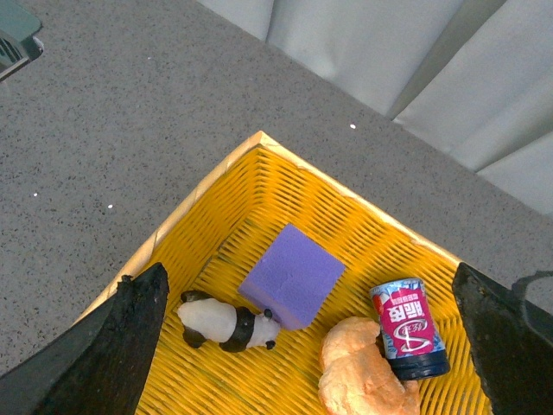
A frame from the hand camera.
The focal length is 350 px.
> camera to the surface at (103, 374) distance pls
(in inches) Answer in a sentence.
The distance from the camera to the surface at (103, 374) is 2.7 inches.
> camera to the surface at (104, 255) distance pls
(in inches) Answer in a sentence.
The distance from the camera to the surface at (104, 255) is 11.9 inches.
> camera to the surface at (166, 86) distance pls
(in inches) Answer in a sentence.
The distance from the camera to the surface at (166, 86) is 15.4 inches.
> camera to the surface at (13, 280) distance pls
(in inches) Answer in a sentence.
The distance from the camera to the surface at (13, 280) is 11.0 inches.
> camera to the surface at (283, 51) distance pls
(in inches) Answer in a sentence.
The distance from the camera to the surface at (283, 51) is 17.9 inches.
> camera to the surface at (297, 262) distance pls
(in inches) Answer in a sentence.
The distance from the camera to the surface at (297, 262) is 10.3 inches.
